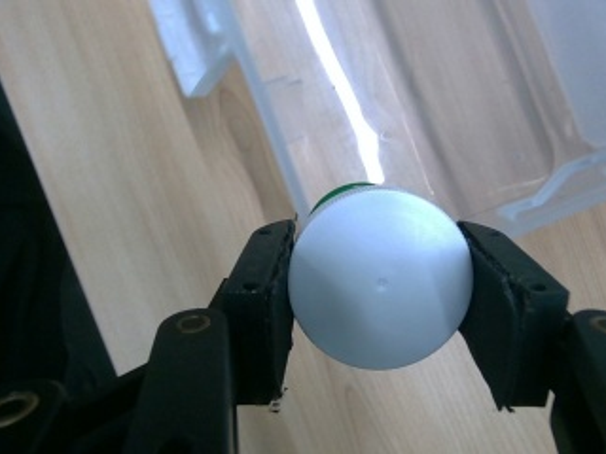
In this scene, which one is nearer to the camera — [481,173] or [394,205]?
[394,205]

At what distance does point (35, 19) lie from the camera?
11.18 inches

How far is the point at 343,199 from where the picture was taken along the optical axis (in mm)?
88

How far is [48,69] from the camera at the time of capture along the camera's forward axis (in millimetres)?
282

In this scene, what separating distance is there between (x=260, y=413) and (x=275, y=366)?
0.696ft

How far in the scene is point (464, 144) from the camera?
272mm

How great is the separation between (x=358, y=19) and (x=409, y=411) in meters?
0.265

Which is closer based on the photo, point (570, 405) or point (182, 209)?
point (570, 405)

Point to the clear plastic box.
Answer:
[355, 114]

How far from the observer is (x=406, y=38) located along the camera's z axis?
0.276 m

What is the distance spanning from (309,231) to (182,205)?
20.4cm

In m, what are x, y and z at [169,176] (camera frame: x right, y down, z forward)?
(-0.086, -0.033, 0.277)

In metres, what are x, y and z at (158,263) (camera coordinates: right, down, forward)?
(-0.093, 0.024, 0.275)

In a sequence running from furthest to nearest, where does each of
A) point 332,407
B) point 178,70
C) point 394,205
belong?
point 332,407
point 178,70
point 394,205

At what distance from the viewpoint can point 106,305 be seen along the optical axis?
274 millimetres

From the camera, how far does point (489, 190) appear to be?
270 millimetres

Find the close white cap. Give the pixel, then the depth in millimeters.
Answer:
[377,277], 87 millimeters

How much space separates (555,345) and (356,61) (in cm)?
24.6

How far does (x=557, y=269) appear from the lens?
26.6cm
